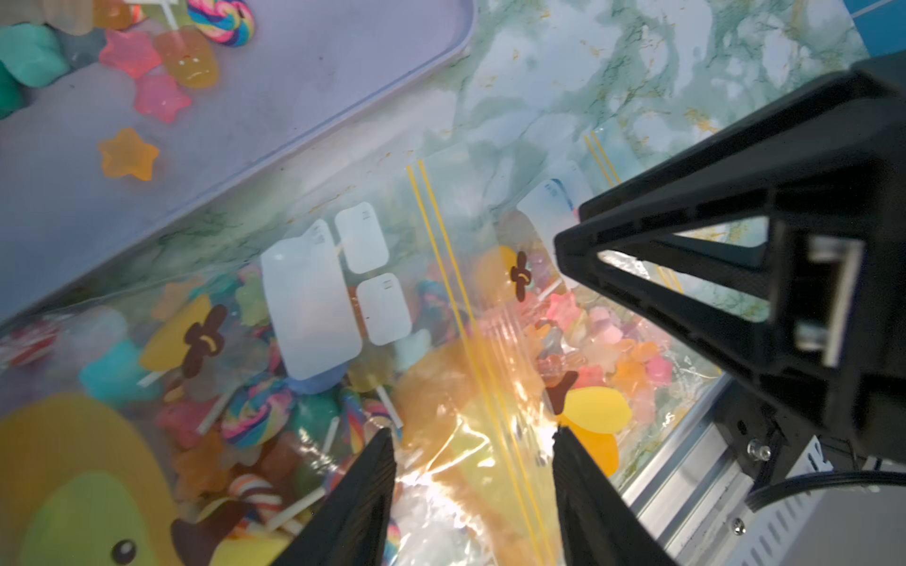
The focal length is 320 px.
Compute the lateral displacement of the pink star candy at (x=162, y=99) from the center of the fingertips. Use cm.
Left by 14.6 cm
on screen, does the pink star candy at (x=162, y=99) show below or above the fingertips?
Above
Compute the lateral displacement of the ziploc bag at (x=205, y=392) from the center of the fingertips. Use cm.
Left by 9.9 cm
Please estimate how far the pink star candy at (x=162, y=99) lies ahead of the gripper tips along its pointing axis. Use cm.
10.5 cm
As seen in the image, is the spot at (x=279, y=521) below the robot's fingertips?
Yes
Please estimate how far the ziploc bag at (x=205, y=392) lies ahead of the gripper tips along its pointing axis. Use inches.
1.0 in
